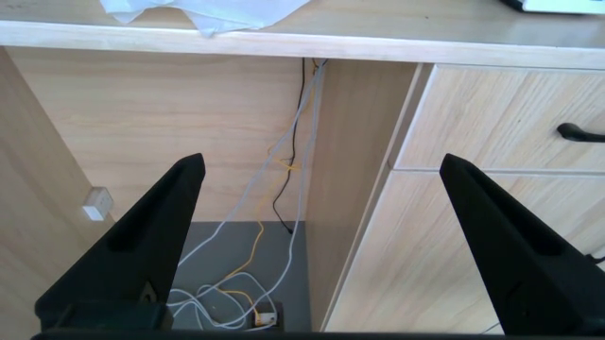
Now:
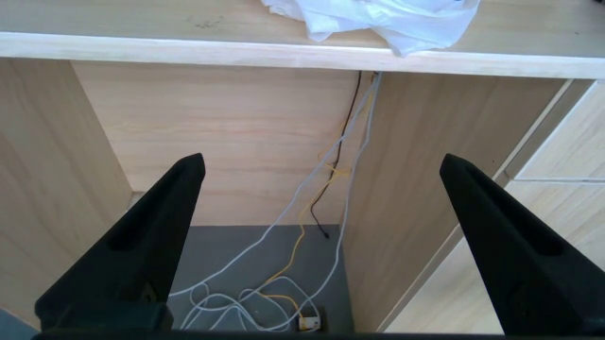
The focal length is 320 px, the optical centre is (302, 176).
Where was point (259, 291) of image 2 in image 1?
[217, 287]
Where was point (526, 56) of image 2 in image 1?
[334, 35]
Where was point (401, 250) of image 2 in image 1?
[335, 245]
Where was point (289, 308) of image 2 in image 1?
[246, 304]
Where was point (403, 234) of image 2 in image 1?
[336, 228]
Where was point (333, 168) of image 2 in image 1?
[288, 164]
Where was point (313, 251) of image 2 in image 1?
[276, 247]
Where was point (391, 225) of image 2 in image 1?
[330, 219]
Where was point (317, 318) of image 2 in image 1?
[273, 314]
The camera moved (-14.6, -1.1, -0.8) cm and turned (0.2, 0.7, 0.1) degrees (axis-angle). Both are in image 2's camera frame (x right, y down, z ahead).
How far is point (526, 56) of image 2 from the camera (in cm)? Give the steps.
Match in image 1: (334, 35)
Lens distortion: small
Without the rotation = (334, 35) rotated by (-0.2, -0.7, -0.1) degrees = (330, 36)
Shift in x = 330 - 526 = -196 px
Pixels from centre = 330 - 302 = 28 px
Depth = (focal length * move right - pixels from centre * move ahead) / shift = (320 * (-14.6) - 28 * (-0.8)) / (-196) = (-4672 - (-22.4)) / (-196) = -4649.6 / (-196) = 23.7 cm
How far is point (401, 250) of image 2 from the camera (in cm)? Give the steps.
Match in image 1: (335, 245)
Lens distortion: small
Without the rotation = (335, 245) rotated by (-0.2, -0.7, -0.1) degrees = (331, 246)
Shift in x = 331 - 401 = -70 px
Pixels from centre = 331 - 302 = 29 px
Depth = (focal length * move right - pixels from centre * move ahead) / shift = (320 * (-14.6) - 29 * (-0.8)) / (-70) = (-4672 - (-23.2)) / (-70) = -4648.8 / (-70) = 66.4 cm
